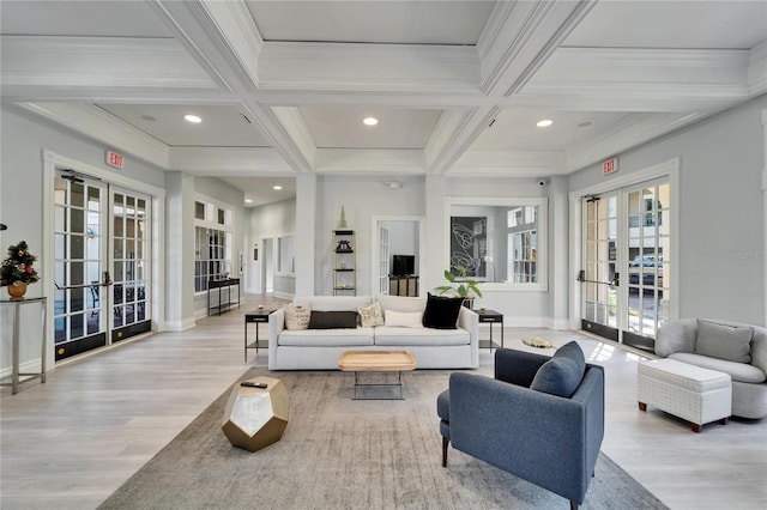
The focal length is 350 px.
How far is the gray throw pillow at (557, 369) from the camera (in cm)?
182.5
